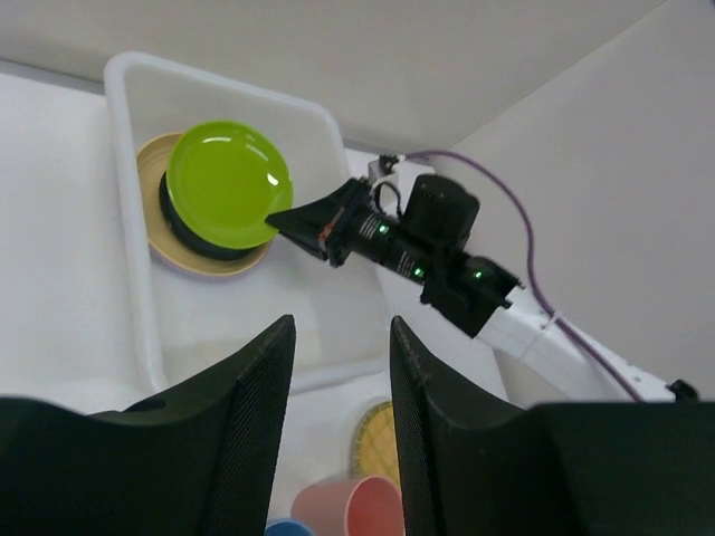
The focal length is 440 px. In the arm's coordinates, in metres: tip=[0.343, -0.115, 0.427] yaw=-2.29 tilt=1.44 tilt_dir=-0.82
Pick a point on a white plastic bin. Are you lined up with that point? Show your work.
White plastic bin: pixel (192, 323)
Where the gripper would land, going straight down: (88, 450)
Error right in the image: about 0.070 m
Error up in the image: about 0.152 m
Image right, in the arm's axes = (cos(yaw), sin(yaw)) = (cos(-2.29), sin(-2.29)) = (-0.659, -0.752)
Image up, in the arm's axes = (-sin(yaw), cos(yaw)) = (0.752, -0.659)
Move = error right * image right + error up * image up = 0.070 * (-0.659, -0.752) + 0.152 * (0.752, -0.659) = (0.068, -0.153) m
Goal = tip + move = (0.343, -0.115) + (0.068, -0.153) = (0.411, -0.268) m
Length of the move = sqrt(0.068^2 + (-0.153)^2) = 0.167 m
Lined up (within 0.02 m)? 0.167 >= 0.02, so no
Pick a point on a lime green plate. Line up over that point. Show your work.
Lime green plate: pixel (227, 173)
Where the gripper would land, going straight down: (88, 450)
Error right in the image: about 0.046 m
Error up in the image: about 0.317 m
Image right, in the arm's axes = (cos(yaw), sin(yaw)) = (cos(-2.29), sin(-2.29)) = (-0.659, -0.752)
Image up, in the arm's axes = (-sin(yaw), cos(yaw)) = (0.752, -0.659)
Move = error right * image right + error up * image up = 0.046 * (-0.659, -0.752) + 0.317 * (0.752, -0.659) = (0.208, -0.243) m
Goal = tip + move = (0.343, -0.115) + (0.208, -0.243) = (0.551, -0.358) m
Length of the move = sqrt(0.208^2 + (-0.243)^2) = 0.320 m
Lined up before the move (within 0.02 m)? 0.320 >= 0.02, so no
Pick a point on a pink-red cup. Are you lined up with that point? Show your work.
Pink-red cup: pixel (333, 510)
Where the gripper would land, going straight down: (88, 450)
Error right in the image: about 0.229 m
Error up in the image: about -0.047 m
Image right, in the arm's axes = (cos(yaw), sin(yaw)) = (cos(-2.29), sin(-2.29)) = (-0.659, -0.752)
Image up, in the arm's axes = (-sin(yaw), cos(yaw)) = (0.752, -0.659)
Move = error right * image right + error up * image up = 0.229 * (-0.659, -0.752) + (-0.047) * (0.752, -0.659) = (-0.186, -0.141) m
Goal = tip + move = (0.343, -0.115) + (-0.186, -0.141) = (0.157, -0.256) m
Length of the move = sqrt((-0.186)^2 + (-0.141)^2) = 0.233 m
Lined up (within 0.02 m)? 0.233 >= 0.02, so no
